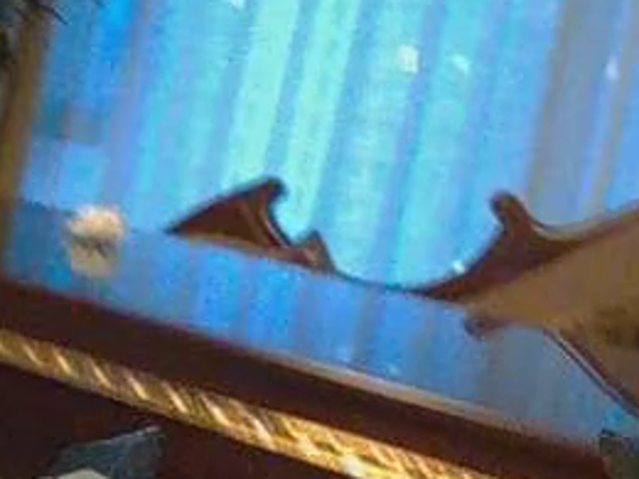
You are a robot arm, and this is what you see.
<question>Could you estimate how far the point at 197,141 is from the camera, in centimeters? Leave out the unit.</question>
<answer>304.8</answer>
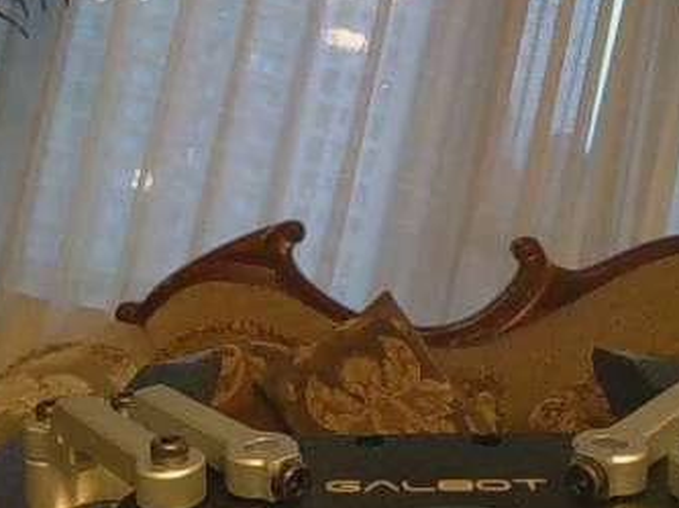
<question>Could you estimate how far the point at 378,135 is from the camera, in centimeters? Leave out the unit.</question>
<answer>247.0</answer>
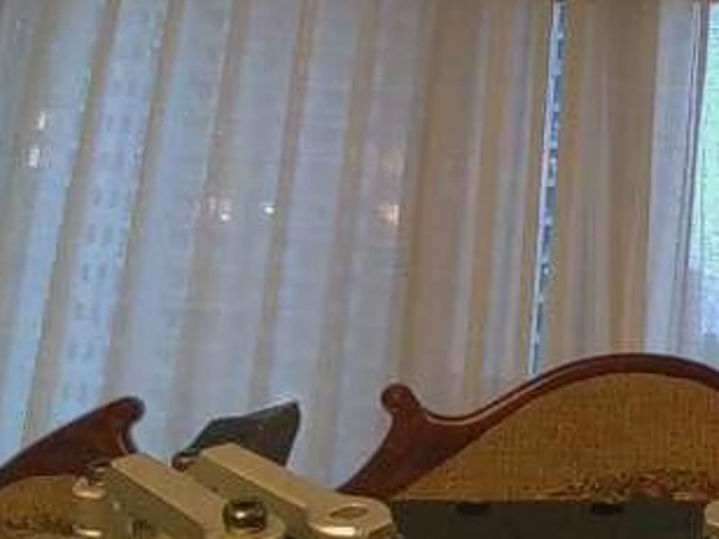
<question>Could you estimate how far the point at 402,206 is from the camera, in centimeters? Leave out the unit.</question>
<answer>256.1</answer>
